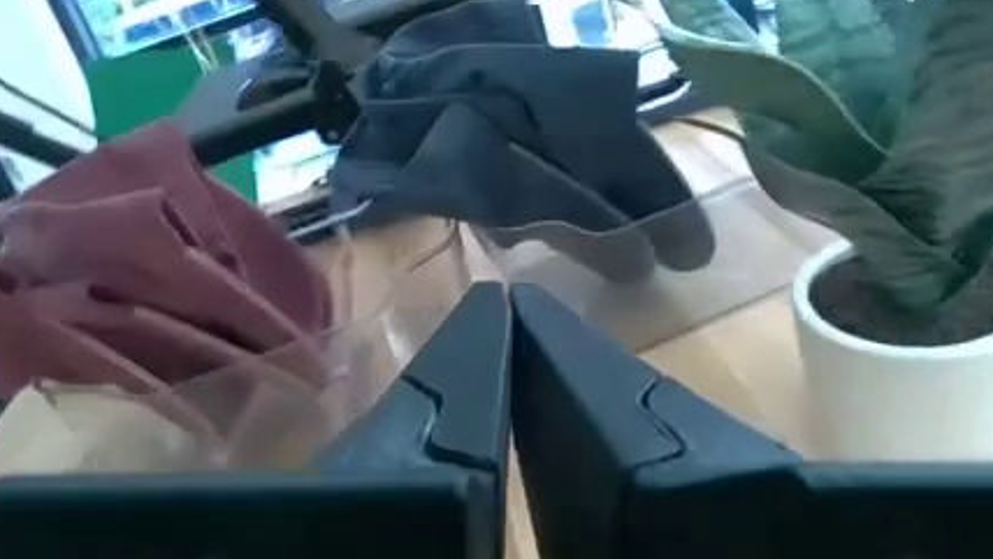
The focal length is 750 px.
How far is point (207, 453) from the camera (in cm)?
44.3
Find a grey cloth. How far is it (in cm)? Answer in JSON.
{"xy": [502, 142], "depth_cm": 40.9}
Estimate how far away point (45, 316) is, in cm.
39.2
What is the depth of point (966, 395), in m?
0.271
